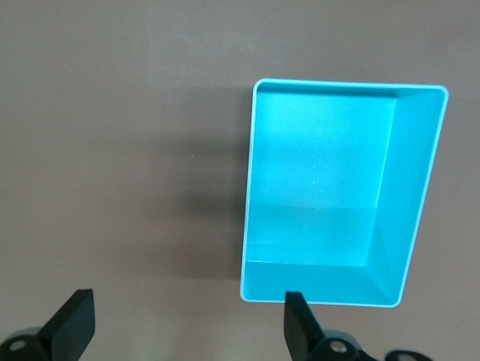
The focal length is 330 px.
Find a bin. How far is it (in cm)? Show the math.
Location: (413, 190)
Endpoints: (336, 304), (351, 83)
Size in the image = √((351 − 336)² + (304 − 83)²) = 222 px
Physical size ≈ 32.9 cm
Depth = focal length × physical size ÷ size in the image = 330 × 32.9 ÷ 222 = 48.9 cm
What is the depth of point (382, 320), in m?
0.60
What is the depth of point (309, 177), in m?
0.54
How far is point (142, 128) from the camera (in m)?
0.52
